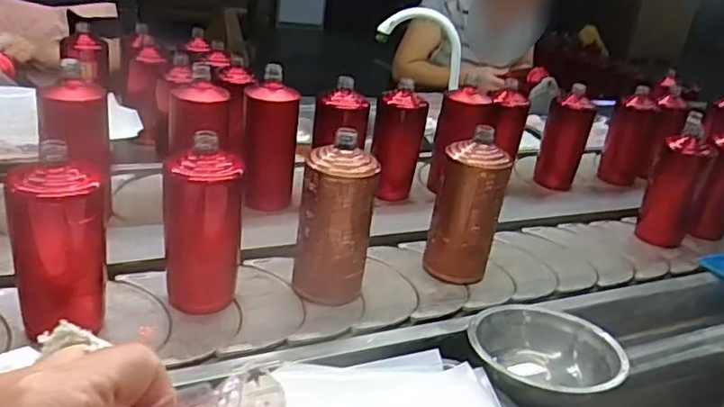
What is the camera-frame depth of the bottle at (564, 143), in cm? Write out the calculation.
Edge pixels: (581, 83), (548, 189)
Actual size parallel to the image plane ~ 22.1 cm
Apparent size = sqrt((581 - 548)**2 + (189 - 83)**2) = 111 px
Focal length ~ 630 px
Distance from the camera = focal length * actual size / apparent size = 630 * 22.1 / 111 = 125.4 cm
